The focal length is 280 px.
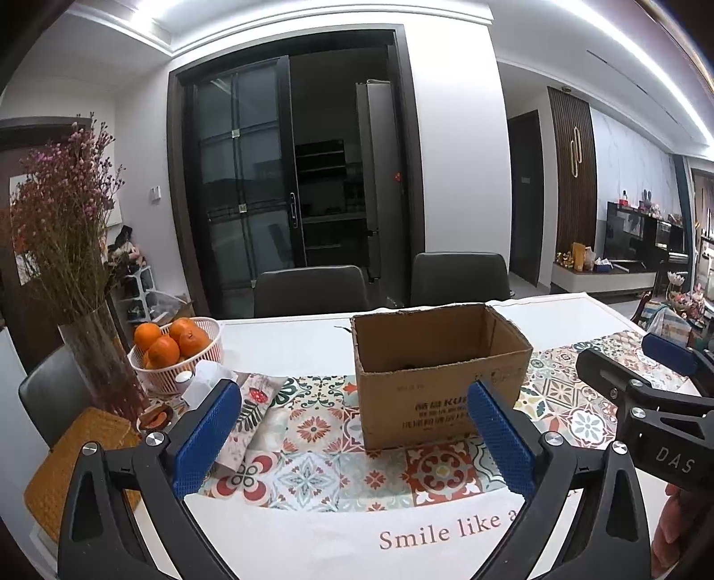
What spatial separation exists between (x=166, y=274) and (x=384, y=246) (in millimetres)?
1531

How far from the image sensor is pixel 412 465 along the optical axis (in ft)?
1.064

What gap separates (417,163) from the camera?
1.355 meters

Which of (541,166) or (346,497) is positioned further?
(541,166)

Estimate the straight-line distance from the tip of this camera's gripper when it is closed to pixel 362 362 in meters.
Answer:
0.331

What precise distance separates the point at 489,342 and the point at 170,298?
1789 millimetres

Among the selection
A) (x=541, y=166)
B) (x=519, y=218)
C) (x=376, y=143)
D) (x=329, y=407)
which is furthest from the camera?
(x=519, y=218)

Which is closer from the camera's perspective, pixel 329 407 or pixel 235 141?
pixel 329 407

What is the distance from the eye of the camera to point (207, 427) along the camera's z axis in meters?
0.084

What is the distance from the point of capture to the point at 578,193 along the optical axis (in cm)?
198.9

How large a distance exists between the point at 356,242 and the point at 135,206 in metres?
2.552

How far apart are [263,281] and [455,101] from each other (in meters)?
1.450

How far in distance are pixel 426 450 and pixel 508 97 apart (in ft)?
12.861

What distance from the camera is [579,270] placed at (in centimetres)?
200.4

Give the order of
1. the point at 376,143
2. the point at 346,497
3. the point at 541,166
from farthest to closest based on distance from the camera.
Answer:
the point at 541,166, the point at 376,143, the point at 346,497

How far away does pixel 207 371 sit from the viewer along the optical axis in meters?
0.375

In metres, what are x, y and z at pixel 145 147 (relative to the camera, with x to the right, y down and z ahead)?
(-1.418, -1.060, 1.228)

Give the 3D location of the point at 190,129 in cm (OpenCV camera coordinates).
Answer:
(-107.9, -115.3, 130.4)

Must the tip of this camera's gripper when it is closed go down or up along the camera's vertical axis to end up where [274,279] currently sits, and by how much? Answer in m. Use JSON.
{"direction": "up", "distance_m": 0.112}

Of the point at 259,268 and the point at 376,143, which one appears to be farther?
the point at 259,268

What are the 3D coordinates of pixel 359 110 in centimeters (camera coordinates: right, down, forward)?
(3.9, -123.8, 144.6)

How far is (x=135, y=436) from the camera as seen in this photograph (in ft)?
0.910

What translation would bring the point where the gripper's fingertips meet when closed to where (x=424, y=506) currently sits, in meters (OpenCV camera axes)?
(0.087, 0.214, 0.130)

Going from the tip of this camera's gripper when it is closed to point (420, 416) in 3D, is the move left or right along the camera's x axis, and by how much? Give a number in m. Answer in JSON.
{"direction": "right", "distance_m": 0.086}

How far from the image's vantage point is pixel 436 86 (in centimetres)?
115.7

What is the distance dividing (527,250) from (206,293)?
3474 millimetres

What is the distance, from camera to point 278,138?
1.387 m
